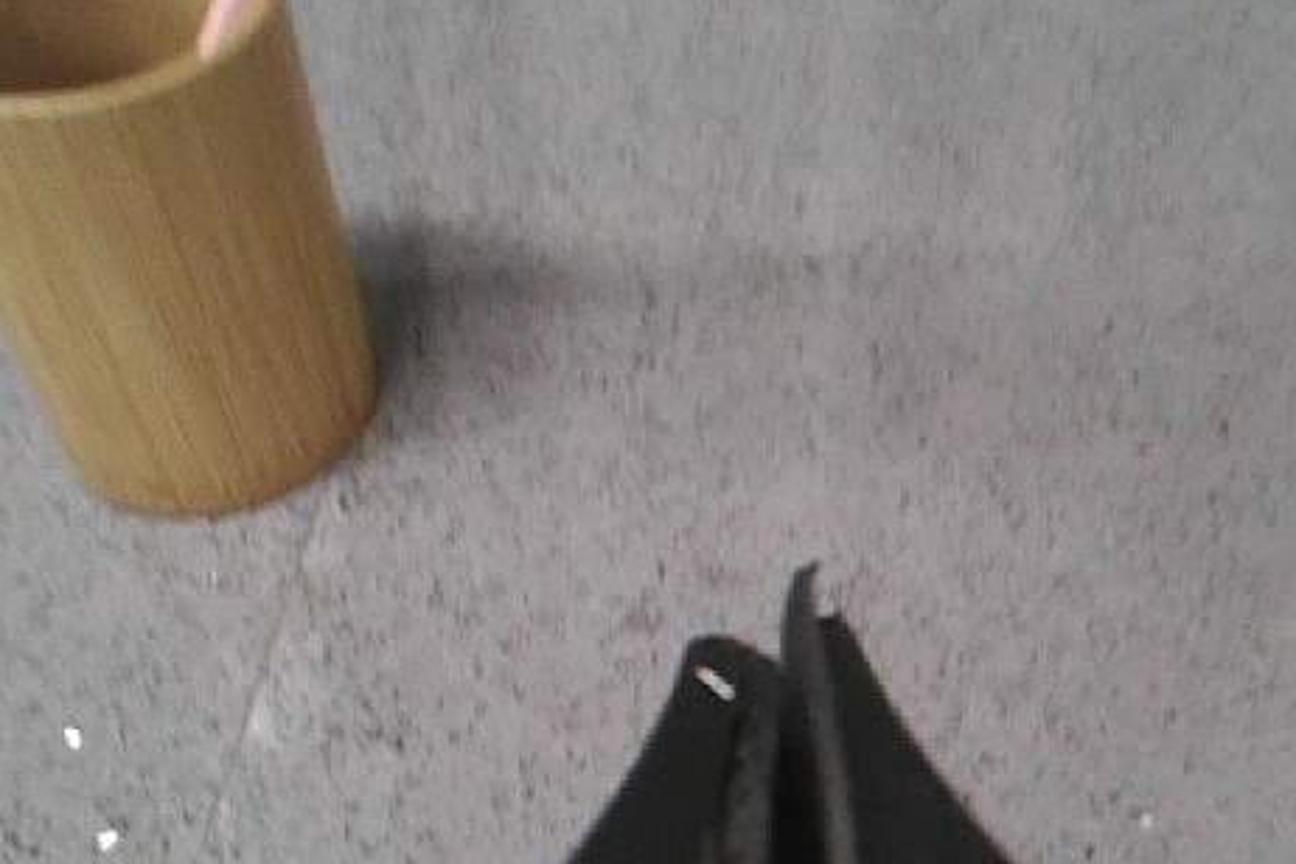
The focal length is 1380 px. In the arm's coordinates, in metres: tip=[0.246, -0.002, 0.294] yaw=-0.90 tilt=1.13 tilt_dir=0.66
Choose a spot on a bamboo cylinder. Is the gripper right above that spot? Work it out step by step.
Bamboo cylinder: at (130, 189)
Where the gripper would land: below the picture
Gap right in the picture: about -0.123 m
Gap up in the picture: about 0.155 m
Picture right, in the arm's axes = (cos(yaw), sin(yaw)) = (cos(-0.90), sin(-0.90)) = (0.622, -0.783)
Picture up, in the arm's axes = (-sin(yaw), cos(yaw)) = (0.783, 0.622)
Move = gap right * picture right + gap up * picture up = -0.123 * (0.622, -0.783) + 0.155 * (0.783, 0.622) = (0.045, 0.193) m
Goal = tip + move = (0.246, -0.002) + (0.045, 0.193) = (0.291, 0.191) m
Length of the move = sqrt(0.045^2 + 0.193^2) = 0.198 m
Lined up (within 0.02 m)? 0.198 >= 0.02, so no
